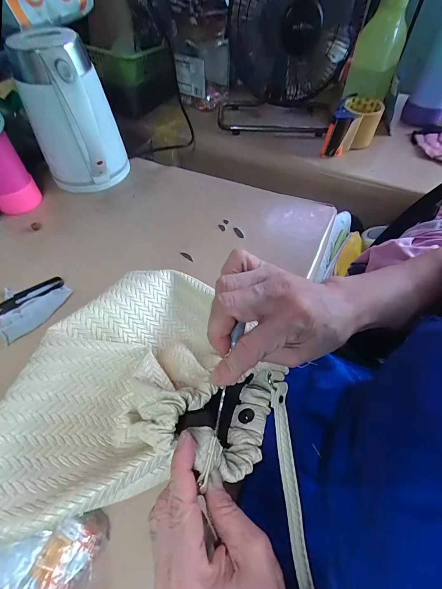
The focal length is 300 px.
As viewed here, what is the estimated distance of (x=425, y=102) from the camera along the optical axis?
0.769 meters

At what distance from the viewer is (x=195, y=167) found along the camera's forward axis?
0.822m

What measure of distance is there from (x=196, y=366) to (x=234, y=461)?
0.301 feet

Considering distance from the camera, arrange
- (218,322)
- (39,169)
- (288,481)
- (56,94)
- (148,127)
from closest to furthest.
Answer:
1. (218,322)
2. (288,481)
3. (56,94)
4. (39,169)
5. (148,127)

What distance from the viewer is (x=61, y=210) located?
1.801 ft

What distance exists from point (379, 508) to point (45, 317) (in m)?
0.421

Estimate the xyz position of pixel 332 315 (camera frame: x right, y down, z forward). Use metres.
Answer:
(0.080, 0.016, 0.218)

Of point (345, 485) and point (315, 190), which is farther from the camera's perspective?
point (315, 190)

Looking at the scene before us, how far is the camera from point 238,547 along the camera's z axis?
0.623ft

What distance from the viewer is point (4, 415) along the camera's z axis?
0.235 m

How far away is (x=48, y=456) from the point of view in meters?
0.243

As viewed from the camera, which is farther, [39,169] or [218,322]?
[39,169]

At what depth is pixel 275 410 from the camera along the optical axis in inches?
11.81

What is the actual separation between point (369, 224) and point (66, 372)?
66.1 cm

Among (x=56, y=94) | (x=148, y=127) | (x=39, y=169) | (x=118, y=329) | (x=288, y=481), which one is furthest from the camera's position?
(x=148, y=127)

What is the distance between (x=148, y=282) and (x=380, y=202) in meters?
0.551

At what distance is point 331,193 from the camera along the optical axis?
27.01 inches

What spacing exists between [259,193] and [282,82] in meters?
0.447

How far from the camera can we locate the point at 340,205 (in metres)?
0.694

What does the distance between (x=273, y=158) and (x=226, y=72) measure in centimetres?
30.6

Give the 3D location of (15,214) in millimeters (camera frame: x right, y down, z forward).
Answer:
(-364, -140, 543)

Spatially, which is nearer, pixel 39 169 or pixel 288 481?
pixel 288 481

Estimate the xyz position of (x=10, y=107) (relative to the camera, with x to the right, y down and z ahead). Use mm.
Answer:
(-414, -366, 614)
